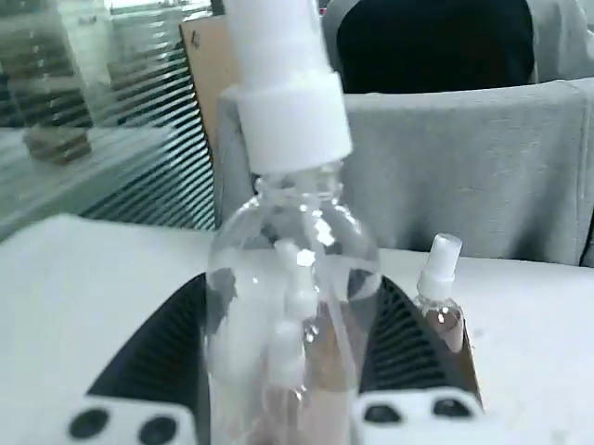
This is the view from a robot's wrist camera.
1. Depth estimate for the surface at (20, 20), please. Report lengths in cm.
64.1 cm
2. How far from the camera would you say the surface at (205, 296) is, in cm?
11.5 cm
3. Seen from the camera, which is farther off, the surface at (458, 211) or the surface at (300, 223)?
the surface at (458, 211)
4. From this vantage point, how far off is the surface at (459, 188), in cm?
43.5 cm
5. depth of the surface at (512, 101)
Report lengths in cm.
38.4 cm
6. What's the depth of the surface at (193, 302) in this frame, in cm?
11.2 cm
7. Please compute the straight-line distance between the surface at (20, 20) and the surface at (193, 302). Report lengths in cm.
74.8 cm
8. Compute the norm of the vector from the surface at (300, 223) to the surface at (459, 188). Report lengths in cm.
37.7 cm
